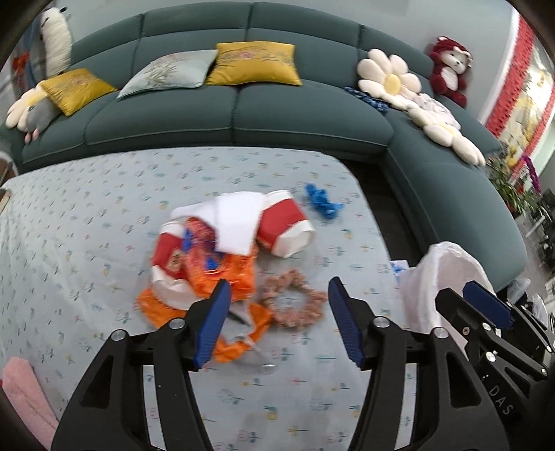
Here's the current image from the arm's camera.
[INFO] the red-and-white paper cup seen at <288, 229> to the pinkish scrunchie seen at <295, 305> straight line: 9.3 cm
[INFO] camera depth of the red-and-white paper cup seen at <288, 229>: 25.7 cm
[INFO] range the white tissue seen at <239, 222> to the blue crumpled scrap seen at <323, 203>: 15.0 cm
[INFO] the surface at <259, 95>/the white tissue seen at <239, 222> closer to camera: The white tissue seen at <239, 222>
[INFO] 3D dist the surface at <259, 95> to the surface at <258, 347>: 84.3 cm
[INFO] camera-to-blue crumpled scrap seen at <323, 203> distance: 33.4 cm
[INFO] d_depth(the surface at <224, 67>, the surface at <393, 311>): 51.8 cm
